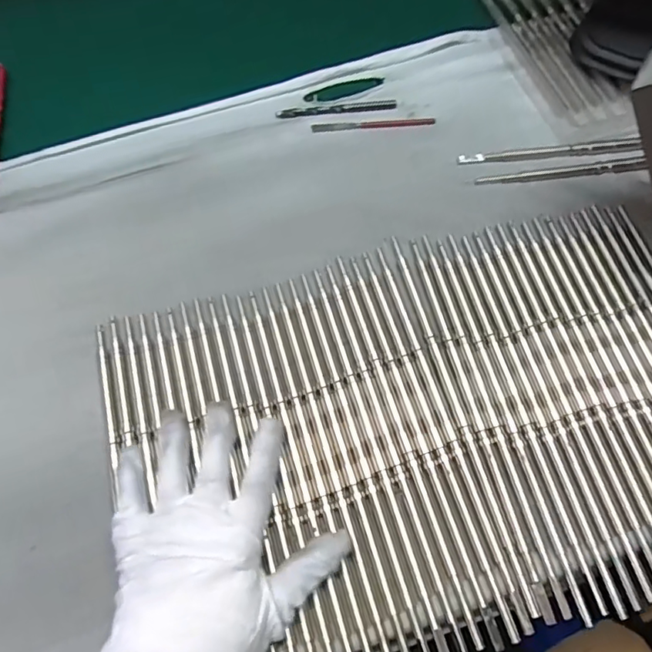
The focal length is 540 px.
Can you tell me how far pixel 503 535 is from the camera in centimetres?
32.5

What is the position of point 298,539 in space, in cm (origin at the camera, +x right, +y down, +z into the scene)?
(-1.6, 12.8, 32.3)

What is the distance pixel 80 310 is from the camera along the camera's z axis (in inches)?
15.46

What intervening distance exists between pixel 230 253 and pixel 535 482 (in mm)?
267

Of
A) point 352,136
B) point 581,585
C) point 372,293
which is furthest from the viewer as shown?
point 352,136

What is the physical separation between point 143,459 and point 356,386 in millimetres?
144

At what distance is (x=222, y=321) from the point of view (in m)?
0.39

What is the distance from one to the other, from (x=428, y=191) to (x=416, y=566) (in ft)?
0.93

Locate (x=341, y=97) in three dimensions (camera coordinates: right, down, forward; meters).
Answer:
(0.014, -0.205, 0.484)

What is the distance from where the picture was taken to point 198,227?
1.413 ft

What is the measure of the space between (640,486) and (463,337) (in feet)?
0.47

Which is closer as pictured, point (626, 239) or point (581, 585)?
point (581, 585)

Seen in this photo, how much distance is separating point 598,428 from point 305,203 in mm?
270

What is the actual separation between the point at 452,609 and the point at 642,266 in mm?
284

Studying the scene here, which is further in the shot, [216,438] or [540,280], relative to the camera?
[540,280]

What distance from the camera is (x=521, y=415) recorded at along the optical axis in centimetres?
35.6

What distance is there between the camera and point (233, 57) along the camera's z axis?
573 mm

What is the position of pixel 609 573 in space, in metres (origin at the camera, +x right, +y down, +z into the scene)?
(0.166, 0.144, 0.315)

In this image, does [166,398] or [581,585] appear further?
[166,398]

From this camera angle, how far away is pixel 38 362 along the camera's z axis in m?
0.37

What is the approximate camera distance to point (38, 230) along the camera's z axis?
42.6 centimetres

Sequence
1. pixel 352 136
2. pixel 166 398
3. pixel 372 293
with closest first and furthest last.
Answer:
pixel 166 398
pixel 372 293
pixel 352 136

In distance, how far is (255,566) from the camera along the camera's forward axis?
0.30 meters
